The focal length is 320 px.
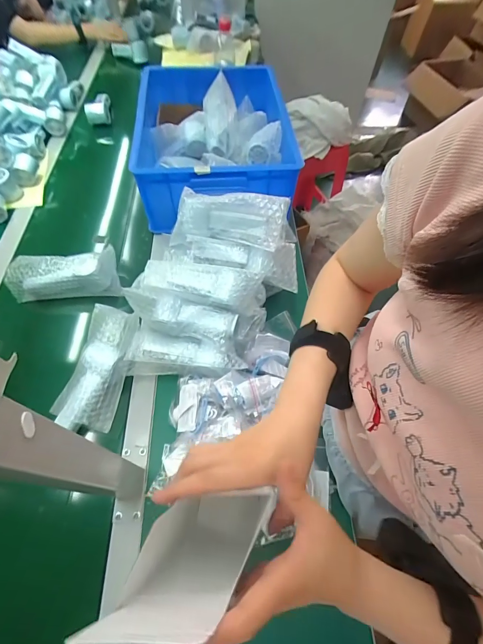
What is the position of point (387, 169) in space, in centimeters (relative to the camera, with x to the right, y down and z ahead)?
(11.7, -12.3, 25.4)

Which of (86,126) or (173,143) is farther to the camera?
(86,126)

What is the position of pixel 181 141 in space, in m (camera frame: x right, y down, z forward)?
(-0.142, -0.429, 0.751)

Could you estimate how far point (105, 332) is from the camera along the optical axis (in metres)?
0.528

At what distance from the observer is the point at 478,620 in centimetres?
23.3

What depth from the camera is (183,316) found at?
0.521 meters

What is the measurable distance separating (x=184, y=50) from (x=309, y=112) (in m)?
0.502

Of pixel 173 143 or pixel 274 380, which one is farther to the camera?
pixel 173 143

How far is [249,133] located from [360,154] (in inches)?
72.37

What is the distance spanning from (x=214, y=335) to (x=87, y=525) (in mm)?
410

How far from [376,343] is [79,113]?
1.166 m

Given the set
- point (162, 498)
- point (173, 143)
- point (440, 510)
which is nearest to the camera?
point (440, 510)

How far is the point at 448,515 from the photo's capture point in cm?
19.4

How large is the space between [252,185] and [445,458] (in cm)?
59.3

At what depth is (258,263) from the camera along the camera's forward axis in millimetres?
548

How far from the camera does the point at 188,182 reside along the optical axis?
2.037ft

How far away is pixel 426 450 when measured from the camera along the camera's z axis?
0.668 ft

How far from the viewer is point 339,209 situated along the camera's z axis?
1261 mm

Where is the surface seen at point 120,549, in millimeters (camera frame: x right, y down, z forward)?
(-166, 313, 434)

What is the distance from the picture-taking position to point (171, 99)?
0.887m

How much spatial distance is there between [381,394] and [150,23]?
1686mm

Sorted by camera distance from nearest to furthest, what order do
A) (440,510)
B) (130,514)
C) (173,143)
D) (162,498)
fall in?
(440,510), (162,498), (130,514), (173,143)

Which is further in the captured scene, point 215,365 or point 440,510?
point 215,365
